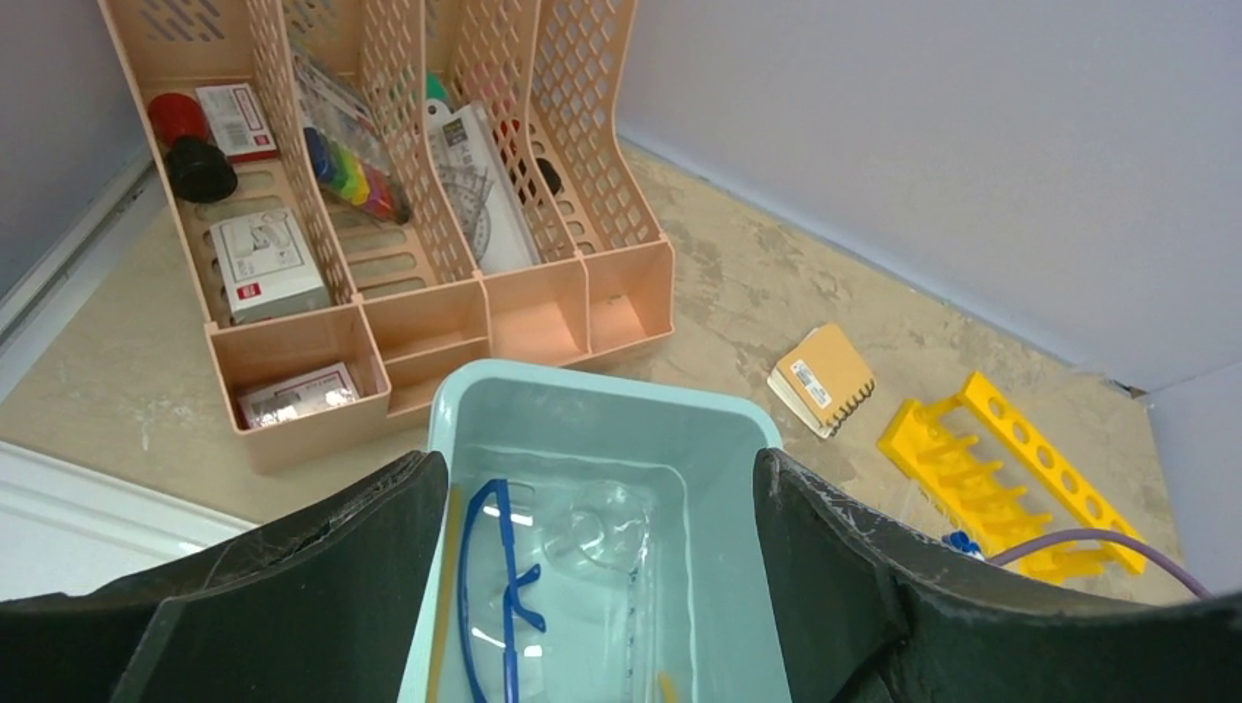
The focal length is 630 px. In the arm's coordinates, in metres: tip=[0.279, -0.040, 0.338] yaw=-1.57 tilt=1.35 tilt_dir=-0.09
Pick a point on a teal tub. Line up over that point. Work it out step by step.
Teal tub: pixel (558, 431)
Where the gripper would land: (427, 614)
Error right in the image ≈ 0.058 m
Error up in the image ≈ 0.107 m
Image right, in the arm's axes = (cos(yaw), sin(yaw)) = (cos(-1.57), sin(-1.57)) = (0.001, -1.000)
Image up, in the arm's axes = (-sin(yaw), cos(yaw)) = (1.000, 0.001)
Move = error right × image right + error up × image up = 0.058 × (0.001, -1.000) + 0.107 × (1.000, 0.001) = (0.107, -0.058) m
Target = tip + move = (0.279, -0.040) + (0.107, -0.058) = (0.386, -0.098) m
Length of the move = √(0.107² + (-0.058)²) = 0.122 m
Already lined up (within 0.02 m)? 0.122 ≥ 0.02, so no
